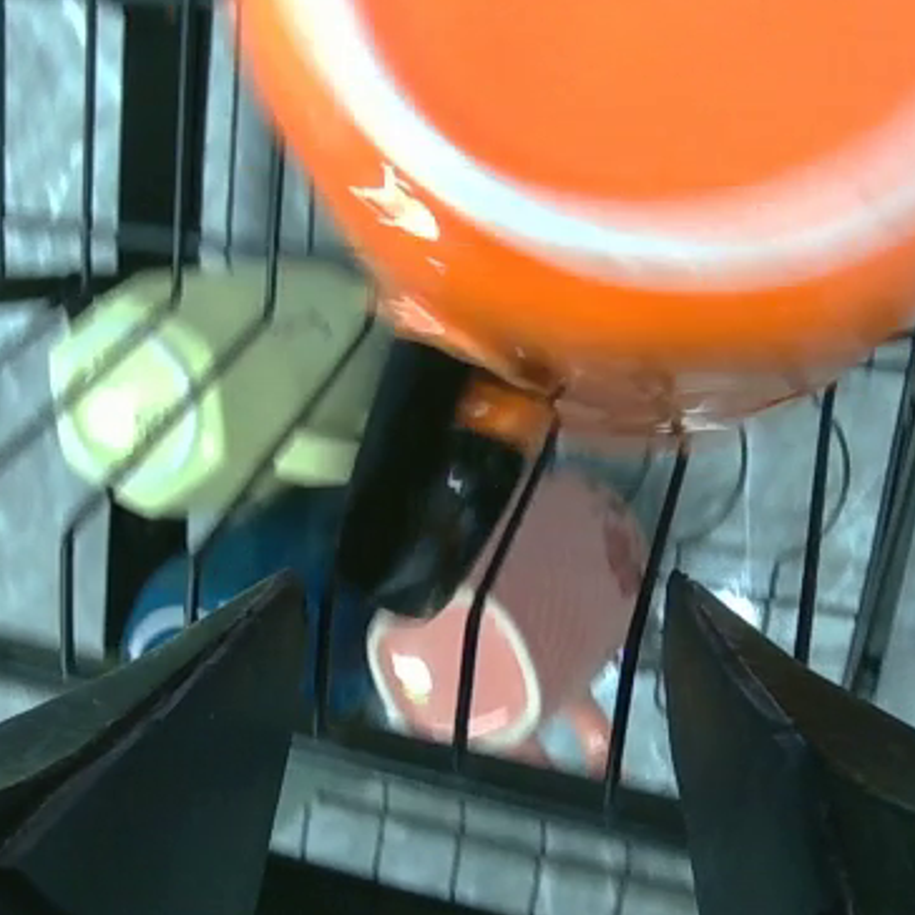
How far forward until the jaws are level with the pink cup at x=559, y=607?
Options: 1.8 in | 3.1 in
3.1 in
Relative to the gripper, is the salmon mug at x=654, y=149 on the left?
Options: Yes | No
No
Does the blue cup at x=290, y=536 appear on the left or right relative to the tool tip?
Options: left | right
left
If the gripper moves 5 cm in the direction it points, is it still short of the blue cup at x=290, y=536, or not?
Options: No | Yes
Yes
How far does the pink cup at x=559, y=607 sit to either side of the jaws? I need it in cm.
Right by 1.8 cm.
